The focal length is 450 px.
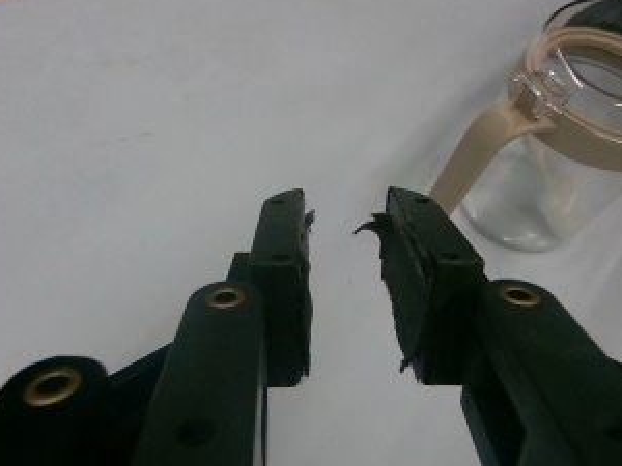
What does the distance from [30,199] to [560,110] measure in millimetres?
270

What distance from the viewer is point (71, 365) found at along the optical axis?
6.2cm

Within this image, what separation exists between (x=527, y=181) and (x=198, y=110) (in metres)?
0.206

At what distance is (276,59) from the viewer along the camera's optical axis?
0.330m

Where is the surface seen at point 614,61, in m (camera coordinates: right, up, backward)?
(0.143, 0.081, -0.210)

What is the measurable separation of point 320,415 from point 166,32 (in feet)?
0.946

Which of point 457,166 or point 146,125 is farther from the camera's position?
point 146,125

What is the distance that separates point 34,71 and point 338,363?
0.274m

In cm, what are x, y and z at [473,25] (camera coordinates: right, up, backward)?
(13.8, 17.6, -37.9)

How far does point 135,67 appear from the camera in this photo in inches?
12.17

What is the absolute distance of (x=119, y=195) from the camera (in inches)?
9.94

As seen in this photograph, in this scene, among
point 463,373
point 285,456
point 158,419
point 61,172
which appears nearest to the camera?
point 158,419

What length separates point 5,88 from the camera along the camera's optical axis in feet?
0.940

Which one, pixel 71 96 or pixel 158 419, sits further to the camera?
pixel 71 96

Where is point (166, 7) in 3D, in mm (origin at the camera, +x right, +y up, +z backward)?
(-112, 176, -348)

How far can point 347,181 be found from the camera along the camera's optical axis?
10.91 inches

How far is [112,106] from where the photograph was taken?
0.944 ft

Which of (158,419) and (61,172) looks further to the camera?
(61,172)

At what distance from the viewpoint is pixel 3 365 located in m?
0.199

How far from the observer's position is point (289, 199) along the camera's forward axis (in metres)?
0.108

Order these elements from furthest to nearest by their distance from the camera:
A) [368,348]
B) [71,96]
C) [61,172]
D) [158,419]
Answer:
[71,96]
[61,172]
[368,348]
[158,419]

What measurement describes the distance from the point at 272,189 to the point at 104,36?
0.181 m

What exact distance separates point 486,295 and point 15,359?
0.691 feet
